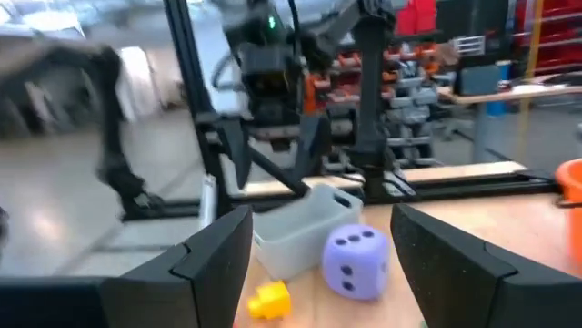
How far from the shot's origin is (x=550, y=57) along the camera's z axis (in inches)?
138.32

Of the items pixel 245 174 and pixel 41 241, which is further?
pixel 41 241

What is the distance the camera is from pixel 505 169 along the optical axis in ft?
2.299

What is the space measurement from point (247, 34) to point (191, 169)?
3328 mm

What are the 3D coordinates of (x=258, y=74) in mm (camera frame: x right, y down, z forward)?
(-34, -93, 300)

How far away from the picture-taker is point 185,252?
2.68 inches

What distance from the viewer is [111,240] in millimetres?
2381

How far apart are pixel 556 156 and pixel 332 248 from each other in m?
3.051

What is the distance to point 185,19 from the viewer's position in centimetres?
56.4

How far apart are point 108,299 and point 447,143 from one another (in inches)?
143.94

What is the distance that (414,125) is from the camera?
7.058 feet

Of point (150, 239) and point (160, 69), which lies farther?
point (160, 69)

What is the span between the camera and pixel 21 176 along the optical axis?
14.686 feet

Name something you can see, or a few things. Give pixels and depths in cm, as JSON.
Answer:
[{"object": "purple die", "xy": [356, 265], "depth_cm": 39.4}]

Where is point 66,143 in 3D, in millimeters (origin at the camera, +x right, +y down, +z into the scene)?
(-4028, -398, 5197)

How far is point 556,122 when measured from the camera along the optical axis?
3256 mm

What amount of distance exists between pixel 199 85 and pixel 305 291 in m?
0.444

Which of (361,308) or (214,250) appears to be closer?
(214,250)
